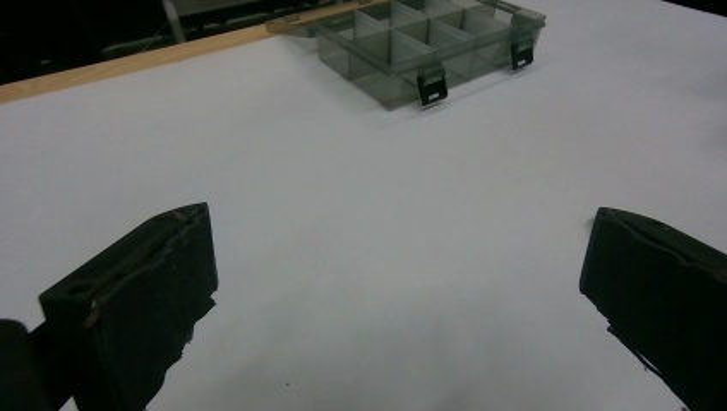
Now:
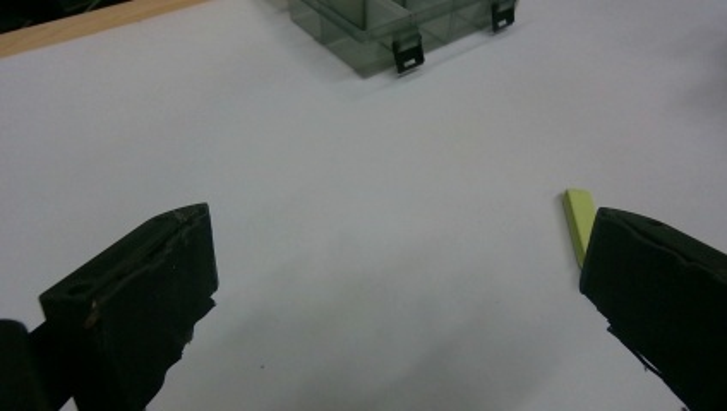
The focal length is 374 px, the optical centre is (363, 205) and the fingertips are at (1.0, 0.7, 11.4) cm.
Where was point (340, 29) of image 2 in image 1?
[368, 65]
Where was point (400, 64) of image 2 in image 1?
[424, 97]
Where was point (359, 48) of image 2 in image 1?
[385, 83]
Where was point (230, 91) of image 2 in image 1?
[260, 121]
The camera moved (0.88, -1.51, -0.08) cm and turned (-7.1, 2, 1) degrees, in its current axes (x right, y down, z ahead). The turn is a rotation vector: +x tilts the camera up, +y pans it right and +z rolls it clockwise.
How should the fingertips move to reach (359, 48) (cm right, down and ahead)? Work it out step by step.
In image 1: (385, 83)
Lens distortion: small
With the camera's turn undone = (385, 83) rotated by (7.1, -2, -1) degrees = (370, 29)
Shift in y = 29 - 48 = -19 px
Pixels from centre = 29 - 205 = -176 px
Depth = (focal length * move down - pixels from centre * move ahead) / shift = (374 * (-1.51) - (-176) * (-0.08)) / (-19) = (-564.74 - 14.08) / (-19) = -578.82 / (-19) = 30.5 cm
Right of the camera = (x - centre x) * depth / focal length = (359 - 363) * 30.5 / 374 = -0.3 cm
Down from the camera = (y - centre y) * depth / focal length = (48 - 205) * 30.5 / 374 = -12.8 cm
From the fingertips = (right, down, depth) - fingertips = (-0.3, -12.8, 30.5) - (1.0, 0.7, 11.4) = (-1.3, -13.5, 19.1) cm
Between the fingers? no
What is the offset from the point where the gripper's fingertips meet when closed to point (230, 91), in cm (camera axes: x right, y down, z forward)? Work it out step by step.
In image 1: (260, 121)
Lens distortion: small
With the camera's turn undone = (260, 121) rotated by (7.1, -2, -1) degrees = (240, 72)
Shift in y = 72 - 91 = -19 px
Pixels from centre = 72 - 205 = -133 px
Depth = (focal length * move down - pixels from centre * move ahead) / shift = (374 * (-1.51) - (-133) * (-0.08)) / (-19) = (-564.74 - 10.64) / (-19) = -575.38 / (-19) = 30.3 cm
Right of the camera ≈ -10.9 cm
Down from the camera ≈ -9.4 cm
From the fingertips = (right, down, depth) - fingertips = (-10.9, -9.4, 30.3) - (1.0, 0.7, 11.4) = (-11.9, -10.1, 18.9) cm
Between the fingers? no
